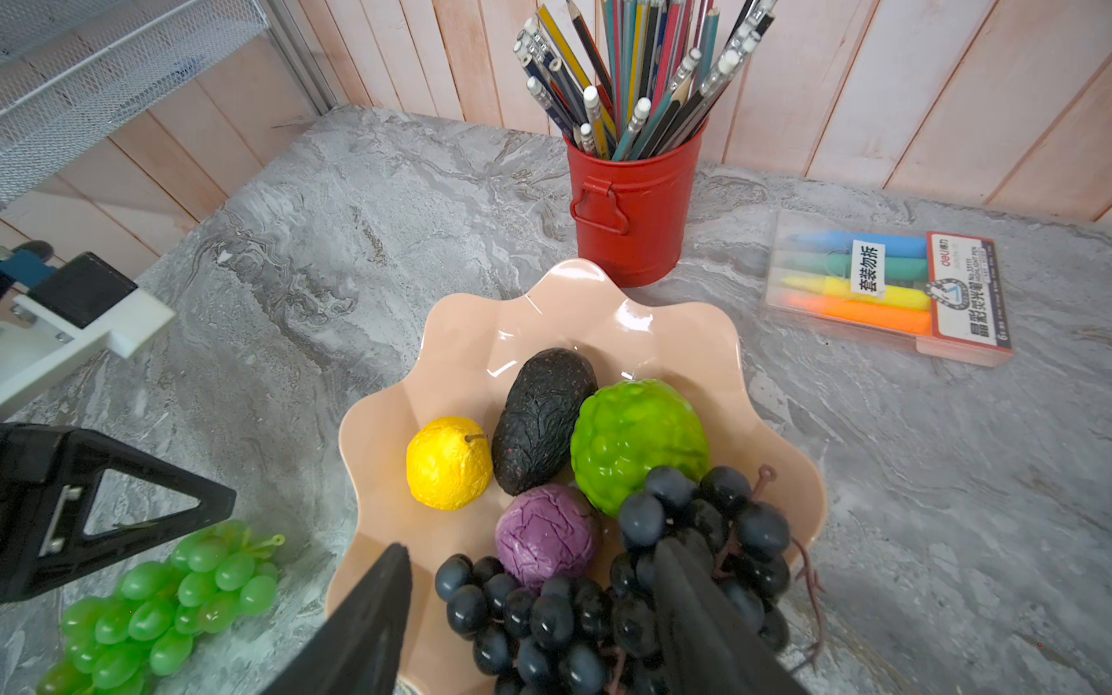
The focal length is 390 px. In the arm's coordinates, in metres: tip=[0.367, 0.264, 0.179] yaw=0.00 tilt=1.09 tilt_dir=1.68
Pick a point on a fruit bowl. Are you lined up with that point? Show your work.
Fruit bowl: at (677, 343)
Going straight down, the gripper lands at: (567, 591)
Offset right in the picture ≈ 0.076 m
Offset up in the picture ≈ 0.125 m
Picture right, in the arm's axes = (cos(yaw), sin(yaw)) = (cos(0.00), sin(0.00)) = (1.000, 0.000)
Picture up, in the arm's axes = (-sin(yaw), cos(yaw)) = (0.000, 1.000)
Move = offset right × picture right + offset up × picture up = 0.076 × (1.000, 0.000) + 0.125 × (0.000, 1.000) = (0.076, 0.125) m
New position = tip + move = (0.367, 0.264) + (0.076, 0.125) = (0.443, 0.389) m
Distance to move = √(0.076² + 0.125²) = 0.146 m
Lined up (within 0.02 m)? 0.146 ≥ 0.02, so no
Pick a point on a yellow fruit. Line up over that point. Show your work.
Yellow fruit: at (449, 469)
Going straight down, the gripper lands at: (567, 591)
Offset right in the picture ≈ -0.061 m
Offset up in the picture ≈ 0.056 m
Picture right, in the arm's axes = (cos(yaw), sin(yaw)) = (cos(0.00), sin(0.00)) = (1.000, 0.000)
Picture up, in the arm's axes = (-sin(yaw), cos(yaw)) = (0.000, 1.000)
Move = offset right × picture right + offset up × picture up = -0.061 × (1.000, 0.000) + 0.056 × (0.000, 1.000) = (-0.061, 0.056) m
New position = tip + move = (0.367, 0.264) + (-0.061, 0.056) = (0.306, 0.320) m
Distance to move = √((-0.061)² + 0.056²) = 0.083 m
Already lined up (within 0.02 m)? 0.083 ≥ 0.02, so no
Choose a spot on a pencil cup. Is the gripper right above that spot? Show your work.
Pencil cup: at (631, 198)
Going straight down, the gripper lands at: (567, 591)
Offset right in the picture ≈ 0.060 m
Offset up in the picture ≈ 0.209 m
Picture right, in the arm's axes = (cos(yaw), sin(yaw)) = (cos(0.00), sin(0.00)) = (1.000, 0.000)
Picture up, in the arm's axes = (-sin(yaw), cos(yaw)) = (0.000, 1.000)
Move = offset right × picture right + offset up × picture up = 0.060 × (1.000, 0.000) + 0.209 × (0.000, 1.000) = (0.060, 0.209) m
New position = tip + move = (0.367, 0.264) + (0.060, 0.209) = (0.427, 0.473) m
Distance to move = √(0.060² + 0.209²) = 0.217 m
Lined up (within 0.02 m)? 0.217 ≥ 0.02, so no
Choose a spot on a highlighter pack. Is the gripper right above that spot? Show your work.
Highlighter pack: at (905, 288)
Going straight down, the gripper lands at: (567, 591)
Offset right in the picture ≈ 0.239 m
Offset up in the picture ≈ 0.165 m
Picture right, in the arm's axes = (cos(yaw), sin(yaw)) = (cos(0.00), sin(0.00)) = (1.000, 0.000)
Picture up, in the arm's axes = (-sin(yaw), cos(yaw)) = (0.000, 1.000)
Move = offset right × picture right + offset up × picture up = 0.239 × (1.000, 0.000) + 0.165 × (0.000, 1.000) = (0.239, 0.165) m
New position = tip + move = (0.367, 0.264) + (0.239, 0.165) = (0.606, 0.429) m
Distance to move = √(0.239² + 0.165²) = 0.290 m
Lined up (within 0.02 m)? 0.290 ≥ 0.02, so no
